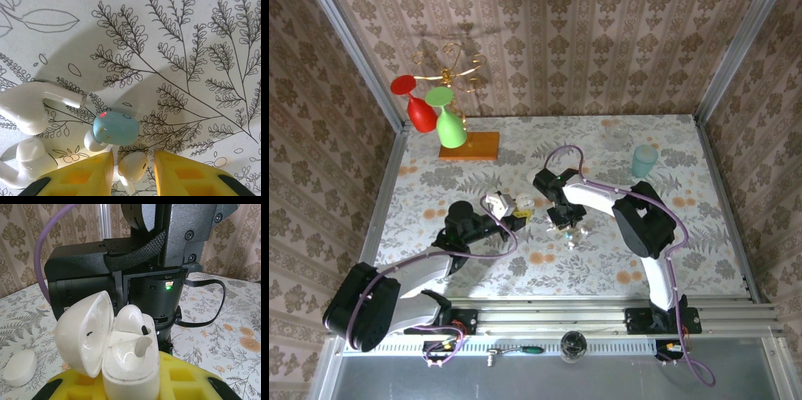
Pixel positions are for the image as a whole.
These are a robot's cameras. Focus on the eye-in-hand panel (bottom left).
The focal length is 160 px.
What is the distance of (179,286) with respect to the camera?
0.147m

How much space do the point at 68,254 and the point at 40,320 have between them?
336 mm

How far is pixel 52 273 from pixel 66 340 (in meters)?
0.087

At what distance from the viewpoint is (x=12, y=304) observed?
1.477ft

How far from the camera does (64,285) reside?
4.86 inches

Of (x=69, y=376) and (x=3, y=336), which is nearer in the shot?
(x=69, y=376)

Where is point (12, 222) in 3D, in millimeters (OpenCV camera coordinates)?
(-355, -235, 468)

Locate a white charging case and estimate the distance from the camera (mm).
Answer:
(130, 363), 55 mm

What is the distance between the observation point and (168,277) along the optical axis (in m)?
0.138

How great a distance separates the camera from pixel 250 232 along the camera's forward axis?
1.807 feet

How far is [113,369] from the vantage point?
0.171 ft

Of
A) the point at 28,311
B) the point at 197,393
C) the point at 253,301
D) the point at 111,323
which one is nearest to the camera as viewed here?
the point at 197,393

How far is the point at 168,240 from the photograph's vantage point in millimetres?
105

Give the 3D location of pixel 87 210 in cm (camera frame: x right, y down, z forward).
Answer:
(-19.6, -40.9, 70.1)

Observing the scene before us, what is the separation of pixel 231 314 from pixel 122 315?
0.435 m

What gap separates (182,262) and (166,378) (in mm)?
88

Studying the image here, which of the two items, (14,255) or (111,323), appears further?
(14,255)

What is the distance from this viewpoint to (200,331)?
0.360 meters

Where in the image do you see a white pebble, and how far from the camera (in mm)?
(18, 367), 255 mm
